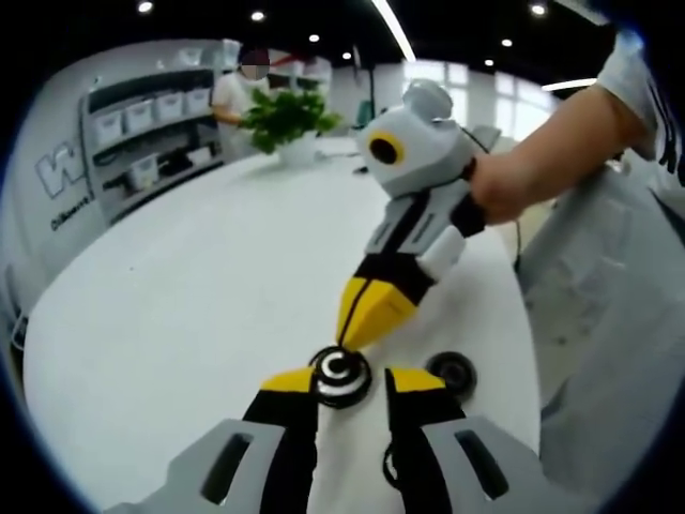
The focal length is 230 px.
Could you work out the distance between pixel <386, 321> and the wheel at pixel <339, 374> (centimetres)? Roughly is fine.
5 centimetres
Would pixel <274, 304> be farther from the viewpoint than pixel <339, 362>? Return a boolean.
true
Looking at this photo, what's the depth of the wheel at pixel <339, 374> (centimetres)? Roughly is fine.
14 centimetres
